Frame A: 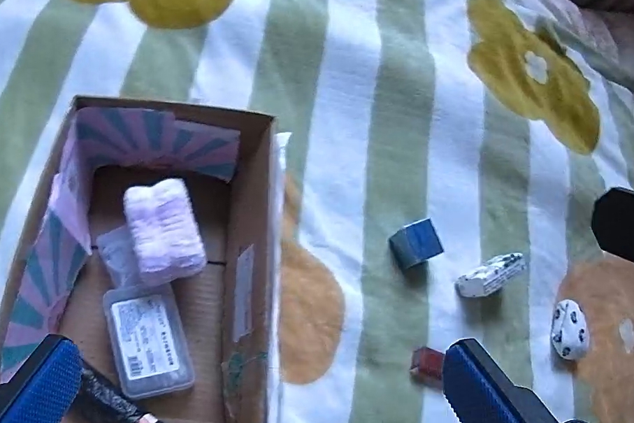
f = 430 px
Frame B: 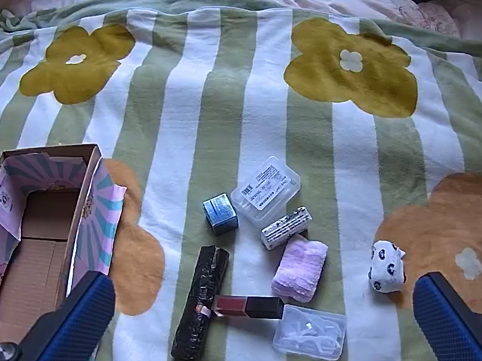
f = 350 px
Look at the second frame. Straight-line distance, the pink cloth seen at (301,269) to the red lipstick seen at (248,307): 7.9 centimetres.
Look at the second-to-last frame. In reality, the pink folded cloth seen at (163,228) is 5.1 centimetres wide.
